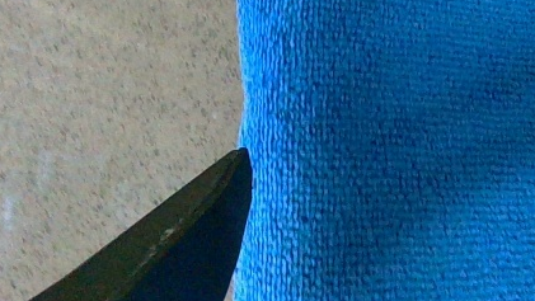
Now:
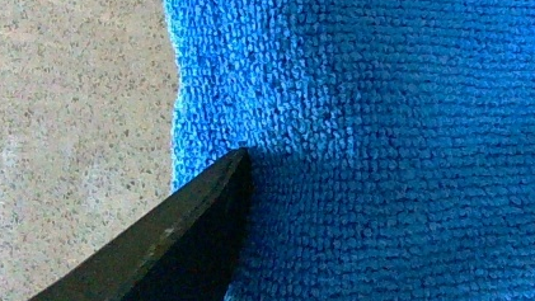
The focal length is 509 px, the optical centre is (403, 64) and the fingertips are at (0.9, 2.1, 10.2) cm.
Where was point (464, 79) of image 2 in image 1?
[474, 121]
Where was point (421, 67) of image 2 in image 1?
[439, 113]
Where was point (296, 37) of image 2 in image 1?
[354, 80]
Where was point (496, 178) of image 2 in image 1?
[499, 198]
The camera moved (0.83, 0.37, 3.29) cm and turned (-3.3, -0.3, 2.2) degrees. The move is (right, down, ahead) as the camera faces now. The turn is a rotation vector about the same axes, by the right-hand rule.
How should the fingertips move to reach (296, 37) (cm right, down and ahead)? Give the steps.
In image 1: (354, 80)
Lens distortion: small
Without the rotation = (354, 80) rotated by (3.3, 0.3, -2.2) degrees = (357, 52)
Disparity in x = 357 - 296 = 61 px
Pixels from centre = 357 - 403 = -46 px
Depth = (focal length * move right - pixels from centre * move ahead) / disparity = (509 * 0.83 - (-46) * 3.29) / 61 = (422.47 - (-151.34)) / 61 = 573.81 / 61 = 9.4 cm
Right of the camera = (x - centre x) * depth / focal length = (296 - 403) * 9.4 / 509 = -2.0 cm
Down from the camera = (y - centre y) * depth / focal length = (37 - 64) * 9.4 / 509 = -0.5 cm
Offset = (right, down, depth) - fingertips = (-2.0, -0.5, 9.4) - (0.9, 2.1, 10.2) = (-2.9, -2.6, -0.8) cm
Between the fingers? no
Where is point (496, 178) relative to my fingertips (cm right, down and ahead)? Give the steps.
In image 1: (499, 198)
Lens distortion: small
Without the rotation = (499, 198) rotated by (3.3, 0.3, -2.2) degrees = (505, 163)
Disparity in y = 163 - 178 = -15 px
Pixels from centre = 163 - 64 = 99 px
Depth = (focal length * move down - pixels from centre * move ahead) / disparity = (509 * 0.37 - 99 * 3.29) / (-15) = (188.33 - 325.71) / (-15) = -137.38 / (-15) = 9.2 cm
Right of the camera = (x - centre x) * depth / focal length = (496 - 403) * 9.2 / 509 = 1.7 cm
Down from the camera = (y - centre y) * depth / focal length = (178 - 64) * 9.2 / 509 = 2.1 cm
Offset = (right, down, depth) - fingertips = (1.7, 2.1, 9.2) - (0.9, 2.1, 10.2) = (0.8, 0.0, -1.0) cm
Between the fingers? yes
